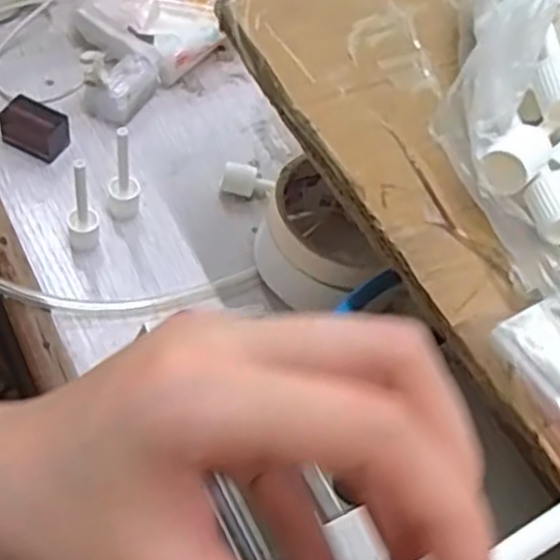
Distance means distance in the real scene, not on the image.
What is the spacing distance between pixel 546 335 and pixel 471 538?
0.113m

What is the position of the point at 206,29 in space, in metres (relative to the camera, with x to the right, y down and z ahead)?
(-0.053, -0.170, 0.513)

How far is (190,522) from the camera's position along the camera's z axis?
15.5cm

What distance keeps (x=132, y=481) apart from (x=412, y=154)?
0.659 ft

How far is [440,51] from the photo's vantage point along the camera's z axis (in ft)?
1.149

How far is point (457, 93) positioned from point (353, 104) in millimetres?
44

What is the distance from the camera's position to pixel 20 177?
1.492 ft

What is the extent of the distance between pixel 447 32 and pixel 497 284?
14.1 cm

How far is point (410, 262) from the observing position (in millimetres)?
277

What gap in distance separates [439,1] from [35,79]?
0.274 m

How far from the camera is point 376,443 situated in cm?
14.5

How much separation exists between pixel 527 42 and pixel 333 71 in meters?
0.083

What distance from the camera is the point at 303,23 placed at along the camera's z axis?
1.165 ft

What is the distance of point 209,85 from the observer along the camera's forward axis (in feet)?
1.736

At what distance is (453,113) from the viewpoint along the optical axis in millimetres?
302

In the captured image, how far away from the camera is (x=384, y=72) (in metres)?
0.338

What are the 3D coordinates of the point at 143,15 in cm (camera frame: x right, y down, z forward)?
(-9.1, -17.0, 48.0)

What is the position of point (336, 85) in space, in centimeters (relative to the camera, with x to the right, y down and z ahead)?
(2.2, -8.3, 33.1)
